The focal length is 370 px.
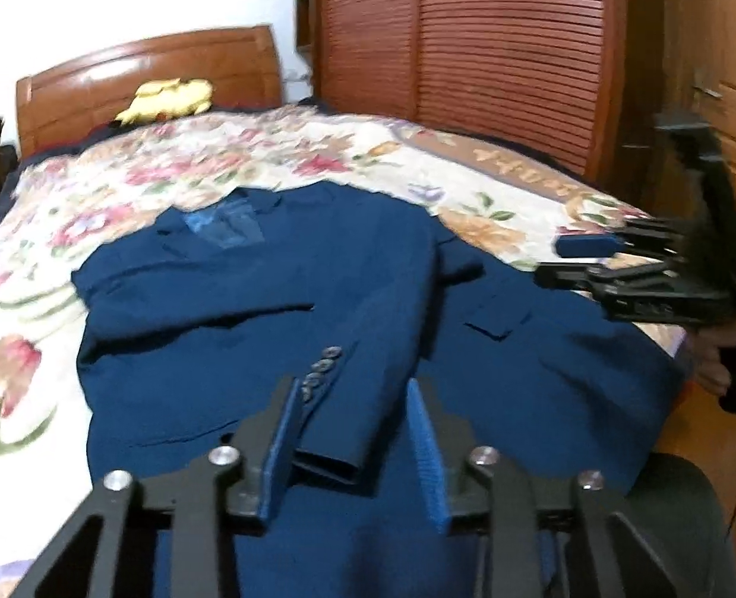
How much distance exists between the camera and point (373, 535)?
163 mm

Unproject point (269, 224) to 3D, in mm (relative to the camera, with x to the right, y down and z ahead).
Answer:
(-146, -110, 519)

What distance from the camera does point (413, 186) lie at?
677 millimetres

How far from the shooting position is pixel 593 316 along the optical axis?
0.325 m

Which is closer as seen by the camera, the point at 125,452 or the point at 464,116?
the point at 125,452

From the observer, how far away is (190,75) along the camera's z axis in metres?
1.441

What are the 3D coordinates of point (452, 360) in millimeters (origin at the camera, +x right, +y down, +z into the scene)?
(67, 49, 284)

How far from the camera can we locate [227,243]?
1.572 feet

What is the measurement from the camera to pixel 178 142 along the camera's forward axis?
1.179m

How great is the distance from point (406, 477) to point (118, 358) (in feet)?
0.907

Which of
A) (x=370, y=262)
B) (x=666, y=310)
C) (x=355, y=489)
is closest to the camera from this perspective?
(x=666, y=310)

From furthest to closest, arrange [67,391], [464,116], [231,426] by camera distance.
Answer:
[464,116] → [67,391] → [231,426]

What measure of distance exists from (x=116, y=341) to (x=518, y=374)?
358 millimetres

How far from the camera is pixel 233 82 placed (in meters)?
1.586

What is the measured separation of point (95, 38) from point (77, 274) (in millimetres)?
1766

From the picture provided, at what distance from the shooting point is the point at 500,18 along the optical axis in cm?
73.8

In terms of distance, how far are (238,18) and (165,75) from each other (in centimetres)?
54.4

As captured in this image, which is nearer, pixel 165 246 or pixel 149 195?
pixel 165 246

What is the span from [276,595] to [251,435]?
0.124m

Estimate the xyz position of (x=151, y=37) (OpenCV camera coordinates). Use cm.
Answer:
(-109.6, -132.9, 125.2)

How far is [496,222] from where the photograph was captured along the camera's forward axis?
55.6 cm

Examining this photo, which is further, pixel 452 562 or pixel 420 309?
pixel 420 309

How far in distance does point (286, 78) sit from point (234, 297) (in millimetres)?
2031
